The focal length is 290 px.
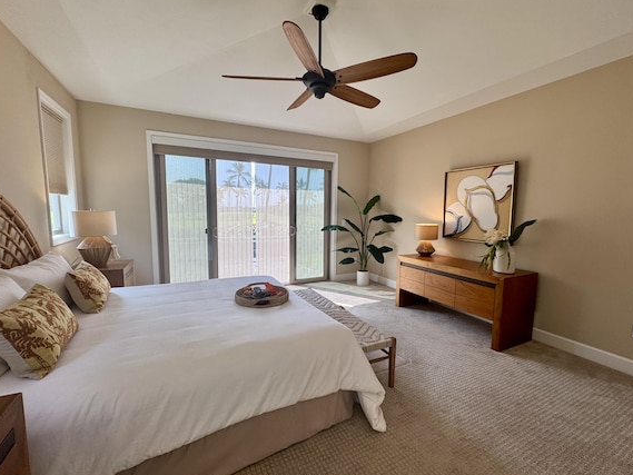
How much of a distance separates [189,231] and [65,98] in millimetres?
1945

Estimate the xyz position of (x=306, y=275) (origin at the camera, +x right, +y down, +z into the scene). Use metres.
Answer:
(-0.17, 0.69, 5.20)

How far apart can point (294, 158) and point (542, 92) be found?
3.23 meters

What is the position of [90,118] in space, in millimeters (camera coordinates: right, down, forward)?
(-2703, -1424, 3565)

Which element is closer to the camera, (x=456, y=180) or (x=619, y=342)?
(x=619, y=342)

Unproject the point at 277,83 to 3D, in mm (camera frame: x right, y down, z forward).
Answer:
(-462, -1838, 3503)

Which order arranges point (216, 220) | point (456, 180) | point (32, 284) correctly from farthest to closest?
point (216, 220) → point (456, 180) → point (32, 284)

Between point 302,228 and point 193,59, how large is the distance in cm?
281

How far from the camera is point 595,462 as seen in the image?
150 centimetres

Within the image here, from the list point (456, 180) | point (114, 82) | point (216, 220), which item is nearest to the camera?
point (114, 82)

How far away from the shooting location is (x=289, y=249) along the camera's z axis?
16.3 feet

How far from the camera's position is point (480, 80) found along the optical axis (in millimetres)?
2908

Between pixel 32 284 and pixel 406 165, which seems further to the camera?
pixel 406 165

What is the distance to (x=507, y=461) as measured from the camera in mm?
1511

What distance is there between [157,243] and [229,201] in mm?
1132

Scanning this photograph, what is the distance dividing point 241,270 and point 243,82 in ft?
8.68

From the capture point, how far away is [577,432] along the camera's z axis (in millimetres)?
1703

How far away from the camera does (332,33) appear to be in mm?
2897

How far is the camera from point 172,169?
13.3 feet

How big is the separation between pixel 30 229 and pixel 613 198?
4809mm

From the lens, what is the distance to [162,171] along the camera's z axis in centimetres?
398

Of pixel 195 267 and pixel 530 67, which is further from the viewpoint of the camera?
pixel 195 267

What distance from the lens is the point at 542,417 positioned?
6.00 feet
